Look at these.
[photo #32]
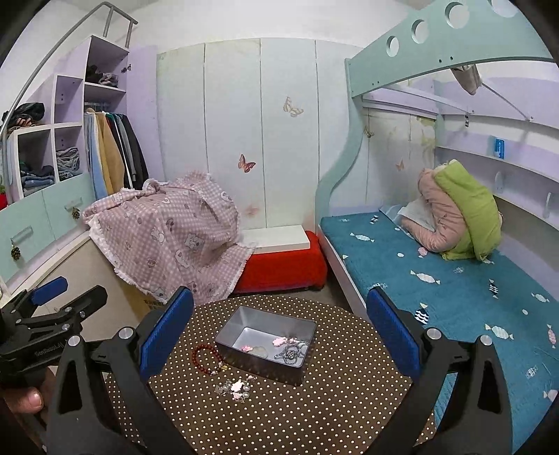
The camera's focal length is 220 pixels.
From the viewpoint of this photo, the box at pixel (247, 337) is 36.9 centimetres away.
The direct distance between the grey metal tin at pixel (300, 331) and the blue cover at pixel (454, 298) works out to 84.1 centimetres.
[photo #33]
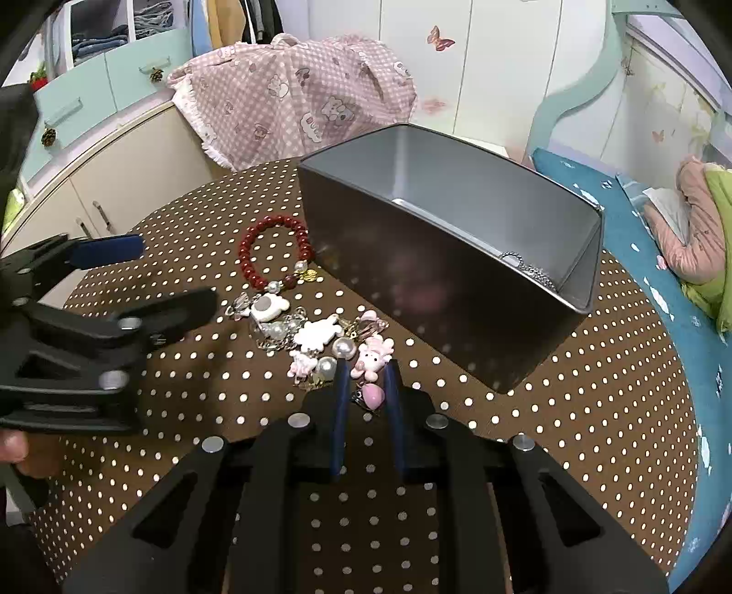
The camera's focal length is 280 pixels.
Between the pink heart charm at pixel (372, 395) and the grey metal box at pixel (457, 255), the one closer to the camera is the grey metal box.
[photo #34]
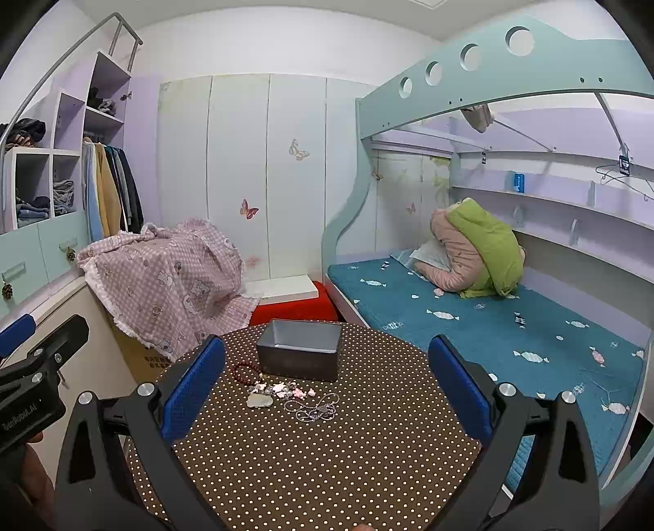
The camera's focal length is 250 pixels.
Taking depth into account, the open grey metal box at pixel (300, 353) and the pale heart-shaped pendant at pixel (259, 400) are 10.8 centimetres apart.
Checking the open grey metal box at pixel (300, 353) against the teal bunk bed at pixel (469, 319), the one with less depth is the open grey metal box.
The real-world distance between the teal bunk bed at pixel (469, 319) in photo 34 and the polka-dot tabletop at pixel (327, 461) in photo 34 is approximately 107.5 centimetres.
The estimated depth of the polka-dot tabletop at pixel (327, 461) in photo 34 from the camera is 25.6 centimetres.
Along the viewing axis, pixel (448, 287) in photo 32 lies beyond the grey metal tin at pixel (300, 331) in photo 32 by 42.5 centimetres.
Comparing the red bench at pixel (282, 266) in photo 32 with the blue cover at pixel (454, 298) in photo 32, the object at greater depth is the red bench.
